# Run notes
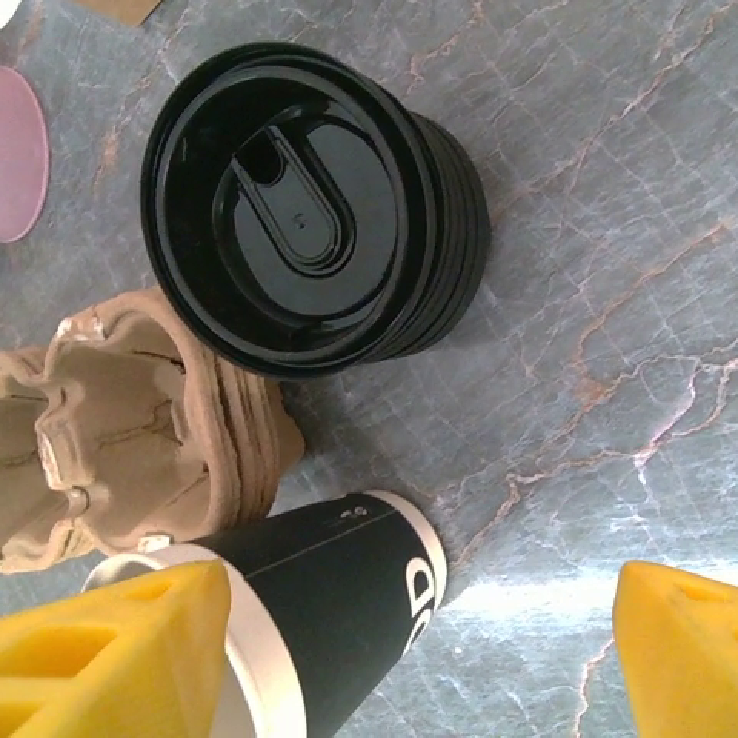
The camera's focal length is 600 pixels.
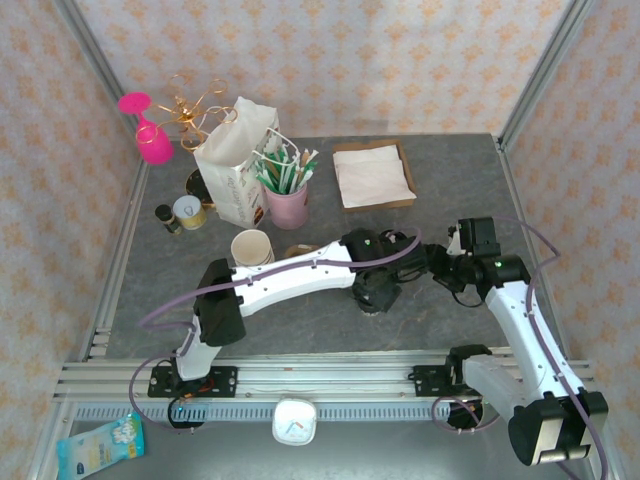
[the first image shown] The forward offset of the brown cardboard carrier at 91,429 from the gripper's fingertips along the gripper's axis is 152mm.
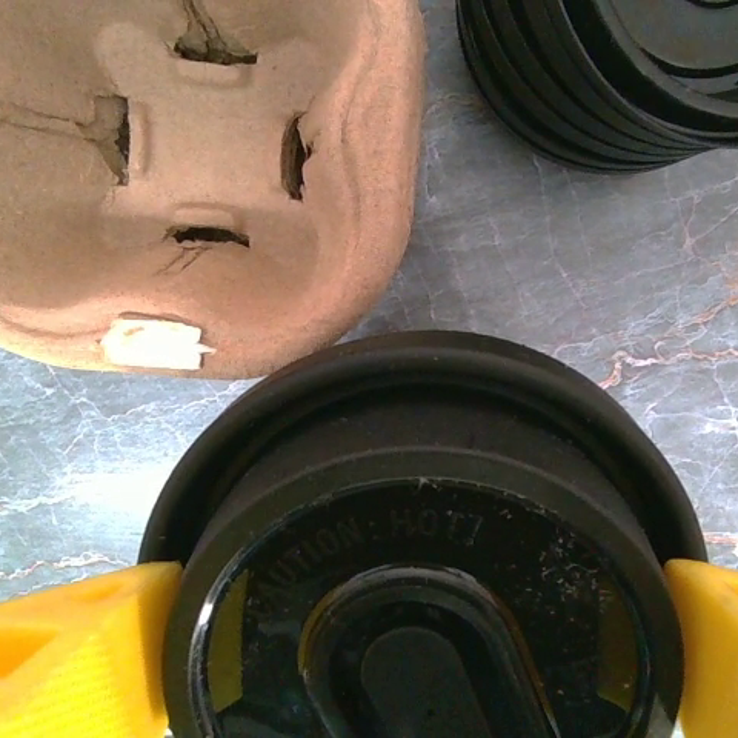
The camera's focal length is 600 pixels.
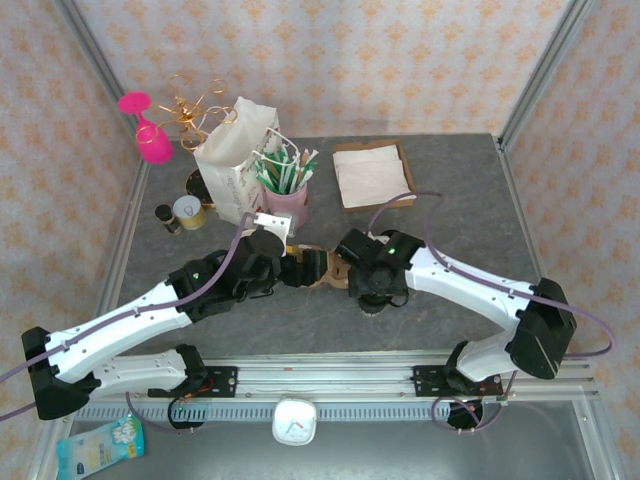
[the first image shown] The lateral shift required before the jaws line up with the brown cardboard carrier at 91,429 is 144mm left.
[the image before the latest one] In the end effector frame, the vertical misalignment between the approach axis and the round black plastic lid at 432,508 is 24mm up.
